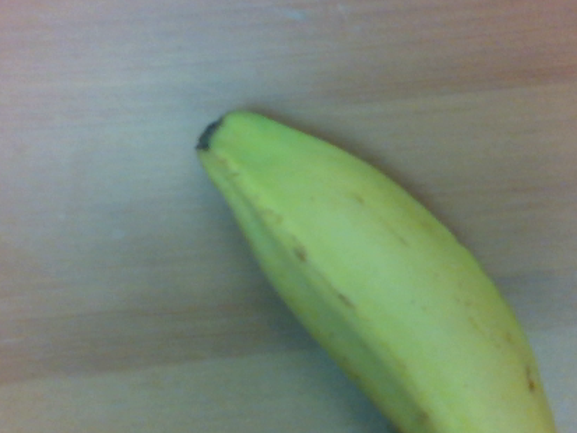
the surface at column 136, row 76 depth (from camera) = 0.164 m
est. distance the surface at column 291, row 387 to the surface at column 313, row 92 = 0.060 m
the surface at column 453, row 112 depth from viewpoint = 0.167 m
